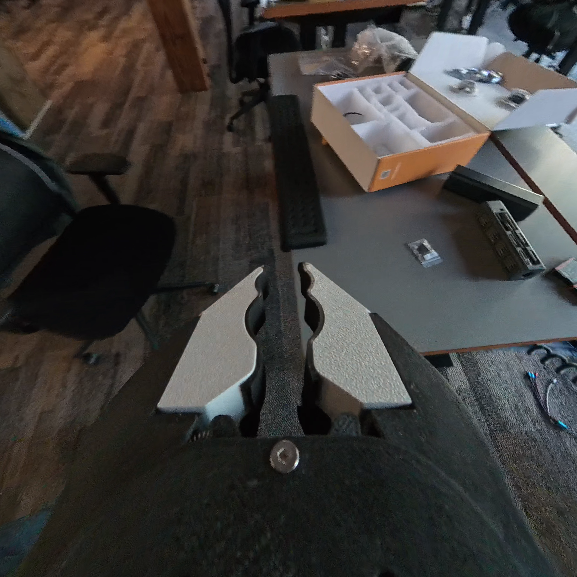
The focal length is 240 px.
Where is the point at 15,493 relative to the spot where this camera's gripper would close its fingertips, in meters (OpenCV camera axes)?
(-1.044, 0.798, 0.775)

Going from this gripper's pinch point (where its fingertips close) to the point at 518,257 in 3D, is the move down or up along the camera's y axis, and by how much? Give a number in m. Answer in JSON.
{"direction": "up", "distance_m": 0.043}

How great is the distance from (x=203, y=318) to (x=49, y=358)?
1.584 m

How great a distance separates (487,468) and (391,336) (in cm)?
4.0

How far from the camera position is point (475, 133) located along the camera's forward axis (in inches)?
21.63

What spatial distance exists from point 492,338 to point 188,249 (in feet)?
4.636

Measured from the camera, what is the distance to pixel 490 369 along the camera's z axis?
103.6 cm

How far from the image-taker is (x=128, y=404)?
6.4 cm

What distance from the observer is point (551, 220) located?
1.720ft

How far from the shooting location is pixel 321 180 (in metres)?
0.610

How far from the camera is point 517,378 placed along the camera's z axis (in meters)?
1.014

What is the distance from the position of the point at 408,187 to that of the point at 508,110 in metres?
0.341

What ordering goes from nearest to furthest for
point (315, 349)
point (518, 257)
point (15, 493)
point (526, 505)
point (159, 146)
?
point (315, 349) < point (518, 257) < point (526, 505) < point (15, 493) < point (159, 146)

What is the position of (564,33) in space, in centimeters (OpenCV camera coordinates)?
(164.1, -151.3, 143.8)

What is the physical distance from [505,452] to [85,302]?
5.128 feet

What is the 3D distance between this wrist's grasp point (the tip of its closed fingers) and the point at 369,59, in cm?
109.1

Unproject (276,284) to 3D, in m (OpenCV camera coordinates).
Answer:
(-0.061, -0.020, 1.285)

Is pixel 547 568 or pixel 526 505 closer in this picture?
pixel 547 568

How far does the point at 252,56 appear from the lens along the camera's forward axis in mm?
1461

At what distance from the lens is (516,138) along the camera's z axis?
2.165ft

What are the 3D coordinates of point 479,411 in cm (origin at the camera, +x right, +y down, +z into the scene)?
(76.3, 49.1, 96.5)

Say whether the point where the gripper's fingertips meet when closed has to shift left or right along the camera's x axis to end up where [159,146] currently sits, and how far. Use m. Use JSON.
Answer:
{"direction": "left", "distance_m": 1.032}

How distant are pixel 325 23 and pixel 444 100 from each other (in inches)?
38.91

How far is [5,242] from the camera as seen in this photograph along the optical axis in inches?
29.08

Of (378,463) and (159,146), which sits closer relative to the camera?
(378,463)

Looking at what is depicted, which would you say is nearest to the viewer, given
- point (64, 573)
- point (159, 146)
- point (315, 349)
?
point (64, 573)
